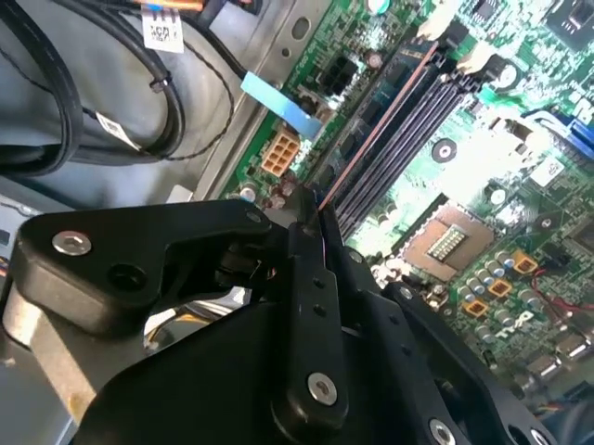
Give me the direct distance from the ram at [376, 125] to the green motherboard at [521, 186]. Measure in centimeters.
8.6
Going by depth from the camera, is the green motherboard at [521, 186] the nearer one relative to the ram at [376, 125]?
nope
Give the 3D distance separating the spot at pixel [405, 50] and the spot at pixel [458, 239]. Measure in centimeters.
10.4
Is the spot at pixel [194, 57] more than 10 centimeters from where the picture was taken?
yep
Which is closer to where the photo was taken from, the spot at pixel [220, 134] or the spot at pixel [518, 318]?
spot at pixel [220, 134]
